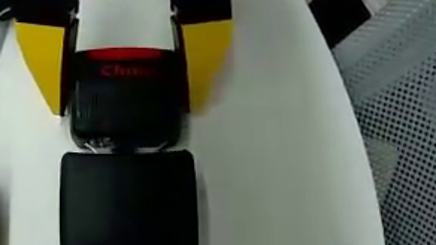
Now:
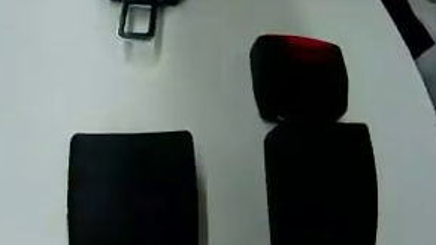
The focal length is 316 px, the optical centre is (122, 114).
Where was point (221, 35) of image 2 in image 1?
hidden
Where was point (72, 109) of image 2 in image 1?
out of view
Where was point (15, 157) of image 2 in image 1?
out of view
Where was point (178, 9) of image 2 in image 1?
hidden
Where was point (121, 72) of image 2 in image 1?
out of view
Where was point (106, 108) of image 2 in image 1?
out of view
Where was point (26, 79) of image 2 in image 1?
out of view
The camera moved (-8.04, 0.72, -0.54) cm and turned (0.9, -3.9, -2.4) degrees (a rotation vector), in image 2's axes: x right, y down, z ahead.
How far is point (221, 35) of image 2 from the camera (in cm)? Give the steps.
Match in image 1: hidden, so can't triangulate
Depth ≈ 18.6 cm
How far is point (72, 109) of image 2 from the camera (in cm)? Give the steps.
Match in image 1: out of view, so can't triangulate
Depth ≈ 16.6 cm
